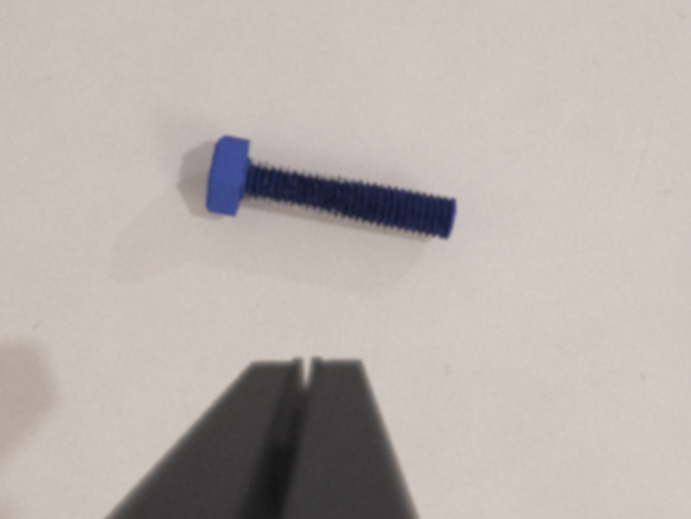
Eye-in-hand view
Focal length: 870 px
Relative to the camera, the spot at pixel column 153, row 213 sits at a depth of 9.1 inches.
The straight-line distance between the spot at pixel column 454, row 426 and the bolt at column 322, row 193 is 2.8 inches.
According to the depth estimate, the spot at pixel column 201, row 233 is 9.1 inches from the camera.
